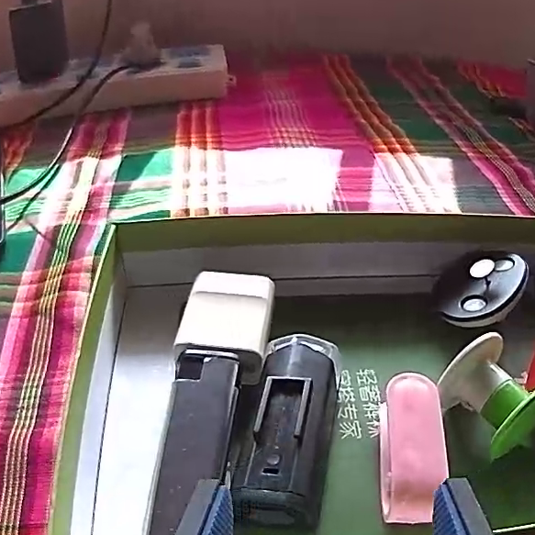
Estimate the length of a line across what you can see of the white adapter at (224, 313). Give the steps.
True span ≈ 3.3 cm
Opposite edges: (183, 310), (271, 317)
Span in the image = √((271 - 183)² + (317 - 310)²) = 88 px
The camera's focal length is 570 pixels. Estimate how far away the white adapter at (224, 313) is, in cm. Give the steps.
Distance from the camera = focal length · true span / span in the image = 570 · 3.3 / 88 = 21.4 cm
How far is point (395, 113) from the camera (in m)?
0.41
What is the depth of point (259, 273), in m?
0.24
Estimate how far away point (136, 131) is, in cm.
36.0
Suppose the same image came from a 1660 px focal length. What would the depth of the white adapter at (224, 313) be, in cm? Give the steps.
Distance from the camera = focal length · true span / span in the image = 1660 · 3.3 / 88 = 62.2 cm
